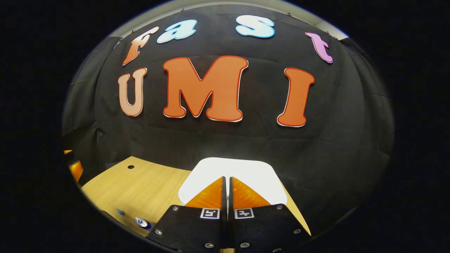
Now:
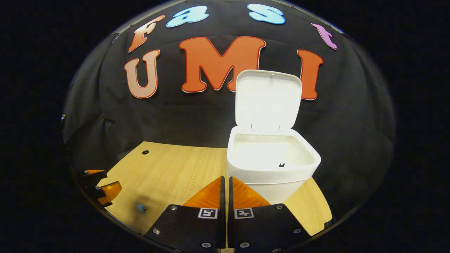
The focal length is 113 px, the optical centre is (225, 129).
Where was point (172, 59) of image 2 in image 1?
[157, 80]
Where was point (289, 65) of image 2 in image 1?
[275, 87]
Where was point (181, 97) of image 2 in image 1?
[163, 120]
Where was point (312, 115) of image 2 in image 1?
[300, 142]
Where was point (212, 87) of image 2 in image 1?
[191, 114]
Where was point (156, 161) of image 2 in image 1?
[140, 176]
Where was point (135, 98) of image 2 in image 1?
[124, 114]
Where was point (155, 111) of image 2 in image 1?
[141, 130]
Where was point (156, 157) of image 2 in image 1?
[140, 173]
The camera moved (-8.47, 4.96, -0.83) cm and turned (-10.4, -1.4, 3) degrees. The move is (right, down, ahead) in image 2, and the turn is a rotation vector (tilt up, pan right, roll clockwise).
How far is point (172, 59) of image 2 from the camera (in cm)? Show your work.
Same point in image 1: (157, 80)
Lens distortion: too large to triangulate
Depth by eye ≈ 38.6 cm
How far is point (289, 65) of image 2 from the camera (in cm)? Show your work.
Same point in image 1: (275, 87)
Lens distortion: too large to triangulate
Depth by eye ≈ 37.1 cm
